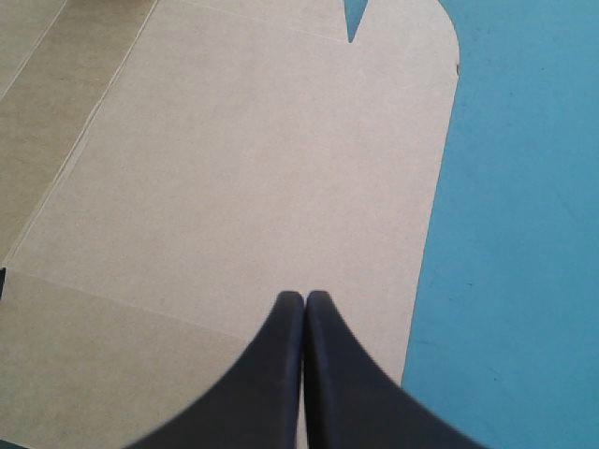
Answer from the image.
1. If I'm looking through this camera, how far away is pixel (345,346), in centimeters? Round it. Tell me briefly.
The range from the camera to pixel (345,346) is 9 cm.
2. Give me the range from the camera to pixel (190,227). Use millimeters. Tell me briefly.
The camera is separated from pixel (190,227) by 343 mm.
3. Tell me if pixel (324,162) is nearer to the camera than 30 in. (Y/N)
Y
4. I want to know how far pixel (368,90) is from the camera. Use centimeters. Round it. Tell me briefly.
Pixel (368,90) lies at roughly 41 cm from the camera.
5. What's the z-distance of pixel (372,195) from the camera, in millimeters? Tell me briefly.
In camera coordinates, pixel (372,195) has a depth of 360 mm.
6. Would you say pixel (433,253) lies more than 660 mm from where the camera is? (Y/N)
N
